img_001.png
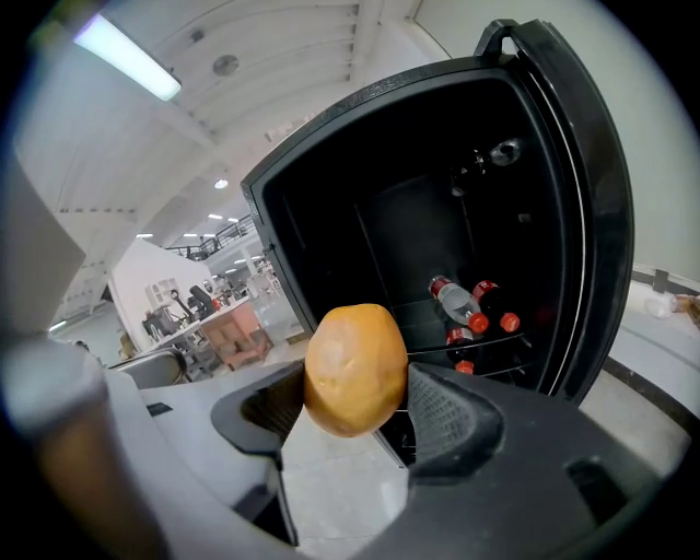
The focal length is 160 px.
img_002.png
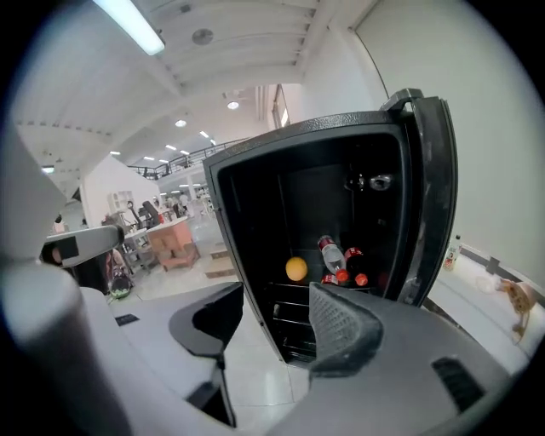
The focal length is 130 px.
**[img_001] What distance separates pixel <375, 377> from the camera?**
Roughly 75 millimeters

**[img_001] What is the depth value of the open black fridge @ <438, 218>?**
Roughly 402 millimeters

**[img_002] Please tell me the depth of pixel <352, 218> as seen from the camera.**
Roughly 464 millimeters

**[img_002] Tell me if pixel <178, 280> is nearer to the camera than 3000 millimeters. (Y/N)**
Y

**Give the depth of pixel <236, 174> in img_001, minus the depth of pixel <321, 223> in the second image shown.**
4584 millimeters

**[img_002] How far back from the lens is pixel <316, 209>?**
Roughly 521 millimeters

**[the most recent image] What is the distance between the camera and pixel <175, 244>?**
Roughly 1792 millimeters

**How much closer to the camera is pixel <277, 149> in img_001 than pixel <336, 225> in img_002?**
335 millimeters

